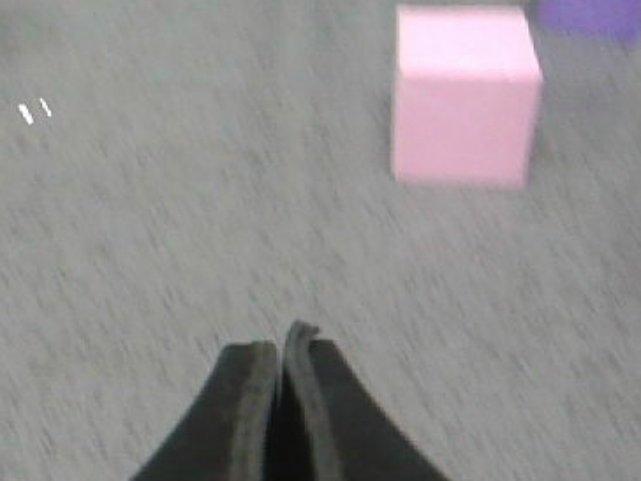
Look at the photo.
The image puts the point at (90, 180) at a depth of 426 mm.
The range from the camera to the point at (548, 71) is 504 mm.
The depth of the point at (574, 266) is 378 mm.
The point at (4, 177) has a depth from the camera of 427 mm.
